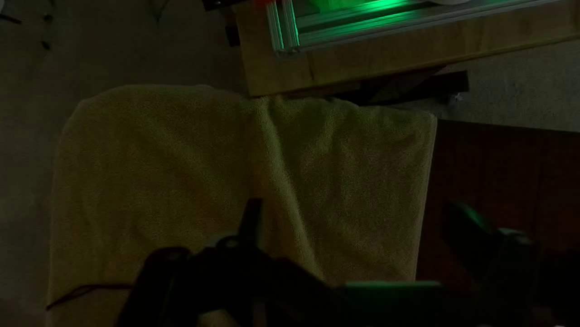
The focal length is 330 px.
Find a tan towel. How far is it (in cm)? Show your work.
Position in the image: (358, 181)
Edge pixels: (52, 194), (426, 194)
Size in the image = 426 - 52 = 374 px
Actual size: about 56.5 cm
Distance = focal length * actual size / size in the image = 330 * 56.5 / 374 = 49.9 cm
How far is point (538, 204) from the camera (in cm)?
53.7
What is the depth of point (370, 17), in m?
0.505
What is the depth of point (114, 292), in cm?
49.6
